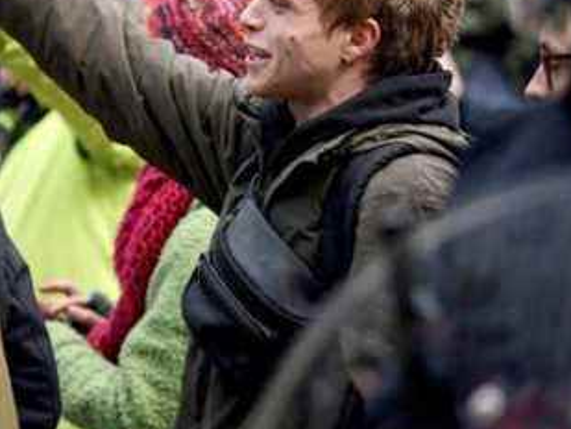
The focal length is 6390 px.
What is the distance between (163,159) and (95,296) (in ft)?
7.18

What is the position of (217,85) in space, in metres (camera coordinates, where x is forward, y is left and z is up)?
(9.16, 0.10, 0.18)

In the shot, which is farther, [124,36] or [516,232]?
[124,36]

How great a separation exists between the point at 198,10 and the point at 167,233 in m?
0.49

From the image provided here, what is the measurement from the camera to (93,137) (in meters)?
11.6

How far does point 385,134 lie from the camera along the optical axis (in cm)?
852

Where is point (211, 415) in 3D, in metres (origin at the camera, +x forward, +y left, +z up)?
(8.59, 0.10, -0.27)

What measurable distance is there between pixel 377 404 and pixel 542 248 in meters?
0.43

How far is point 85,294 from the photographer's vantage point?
1141cm

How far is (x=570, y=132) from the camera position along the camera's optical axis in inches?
233

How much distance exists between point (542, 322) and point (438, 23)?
369cm

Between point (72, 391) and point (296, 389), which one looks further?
point (72, 391)

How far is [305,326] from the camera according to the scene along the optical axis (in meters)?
8.26

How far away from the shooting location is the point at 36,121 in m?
12.4

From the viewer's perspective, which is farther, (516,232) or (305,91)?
(305,91)

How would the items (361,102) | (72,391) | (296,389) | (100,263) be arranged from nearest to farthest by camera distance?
(296,389) → (361,102) → (72,391) → (100,263)

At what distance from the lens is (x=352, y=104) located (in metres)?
8.55

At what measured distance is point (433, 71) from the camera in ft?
29.4

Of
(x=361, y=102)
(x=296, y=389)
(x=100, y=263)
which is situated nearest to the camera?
(x=296, y=389)

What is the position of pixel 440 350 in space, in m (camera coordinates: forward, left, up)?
(5.32, -0.13, -0.11)

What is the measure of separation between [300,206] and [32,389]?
78 cm

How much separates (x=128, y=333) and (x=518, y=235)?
509 cm

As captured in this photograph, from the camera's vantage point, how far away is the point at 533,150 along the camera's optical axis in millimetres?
5990
